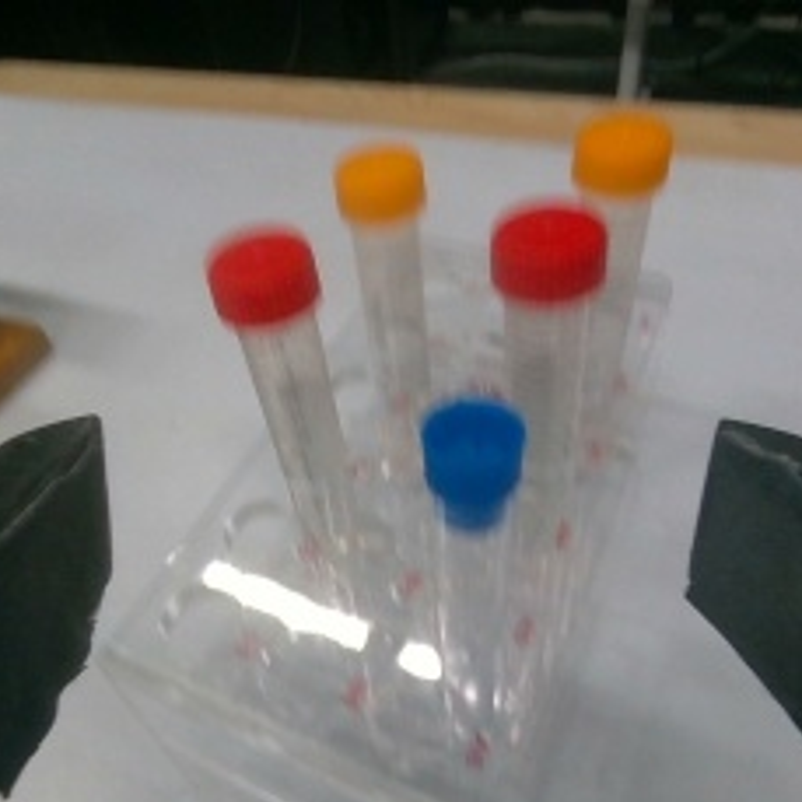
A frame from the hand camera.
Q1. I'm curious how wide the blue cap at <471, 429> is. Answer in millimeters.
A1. 14 millimeters.

